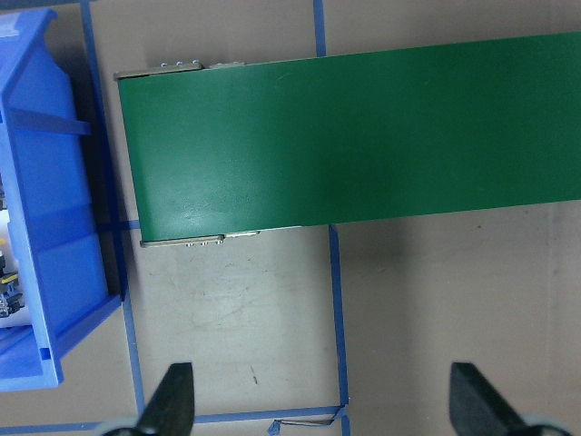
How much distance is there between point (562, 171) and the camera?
0.39 m

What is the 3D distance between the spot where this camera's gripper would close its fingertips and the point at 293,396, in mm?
366

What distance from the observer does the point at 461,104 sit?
1.245 ft

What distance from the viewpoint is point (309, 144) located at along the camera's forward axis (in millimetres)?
385

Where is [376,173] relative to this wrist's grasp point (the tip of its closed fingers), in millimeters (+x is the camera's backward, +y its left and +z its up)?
(-227, -64, 100)

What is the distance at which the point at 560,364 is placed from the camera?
486 mm

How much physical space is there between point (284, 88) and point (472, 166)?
0.610 ft

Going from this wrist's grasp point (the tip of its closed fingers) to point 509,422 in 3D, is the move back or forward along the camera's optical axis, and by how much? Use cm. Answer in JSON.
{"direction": "back", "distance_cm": 5.0}

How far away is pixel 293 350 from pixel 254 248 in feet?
0.42

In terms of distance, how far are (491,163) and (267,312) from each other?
0.917 ft

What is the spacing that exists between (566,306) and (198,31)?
0.51m

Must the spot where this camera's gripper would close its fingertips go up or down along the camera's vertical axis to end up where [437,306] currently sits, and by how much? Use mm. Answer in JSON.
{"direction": "down", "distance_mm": 41}

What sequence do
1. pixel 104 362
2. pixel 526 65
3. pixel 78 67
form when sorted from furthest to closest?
1. pixel 104 362
2. pixel 78 67
3. pixel 526 65

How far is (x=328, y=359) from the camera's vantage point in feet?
1.60

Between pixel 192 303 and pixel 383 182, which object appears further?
pixel 192 303

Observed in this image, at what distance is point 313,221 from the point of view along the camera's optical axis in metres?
0.39

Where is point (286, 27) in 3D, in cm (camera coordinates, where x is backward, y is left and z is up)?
(-43.6, 0.7, 19.9)

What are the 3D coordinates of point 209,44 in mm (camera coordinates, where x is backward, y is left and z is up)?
(-439, 87, 182)

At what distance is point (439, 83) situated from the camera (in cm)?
37.7

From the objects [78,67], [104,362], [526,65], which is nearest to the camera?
[526,65]

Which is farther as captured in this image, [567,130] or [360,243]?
[360,243]

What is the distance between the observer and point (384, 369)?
1.602 feet

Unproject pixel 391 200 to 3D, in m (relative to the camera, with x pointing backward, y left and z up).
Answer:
(-0.390, -0.092, 0.018)

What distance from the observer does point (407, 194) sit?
0.39 meters

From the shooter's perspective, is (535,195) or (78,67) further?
(78,67)

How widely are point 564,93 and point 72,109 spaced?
18.79 inches

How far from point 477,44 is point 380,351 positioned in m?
0.33
